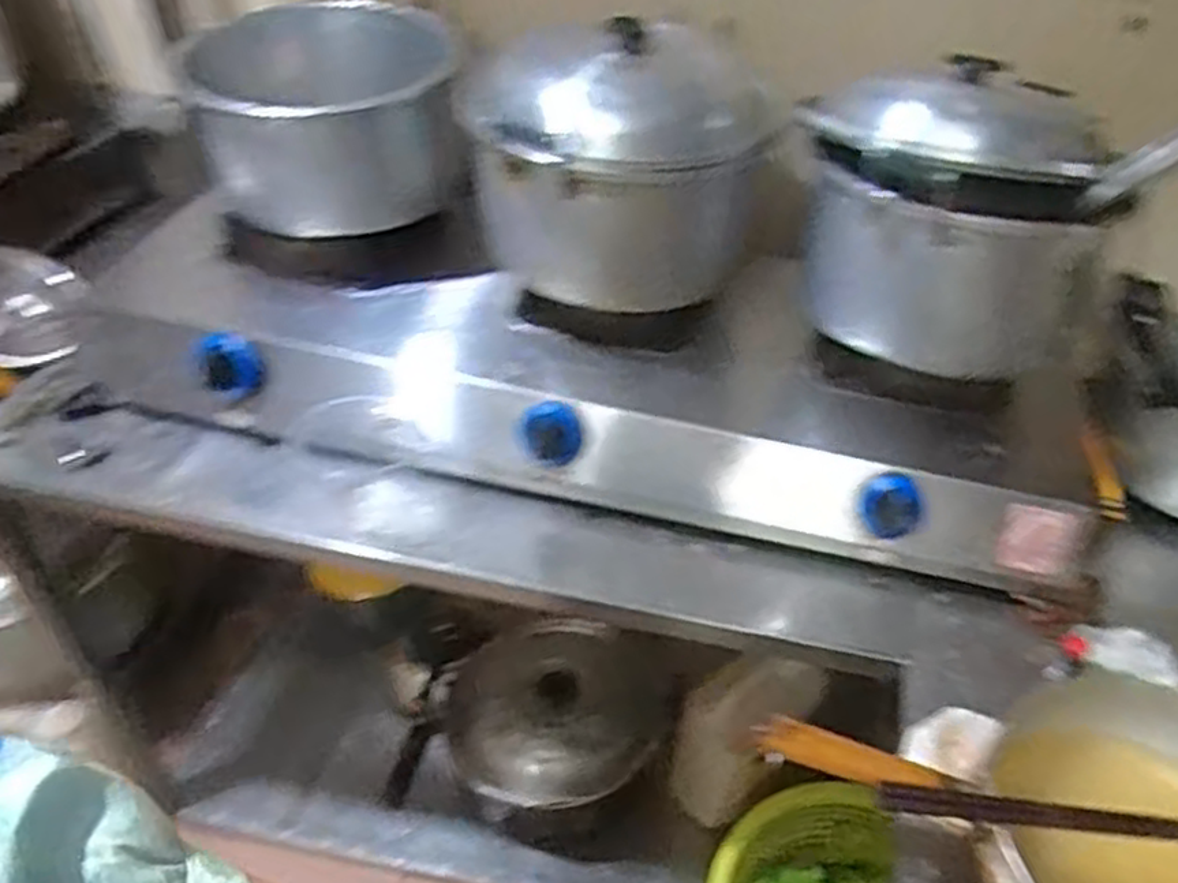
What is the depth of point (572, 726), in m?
1.226
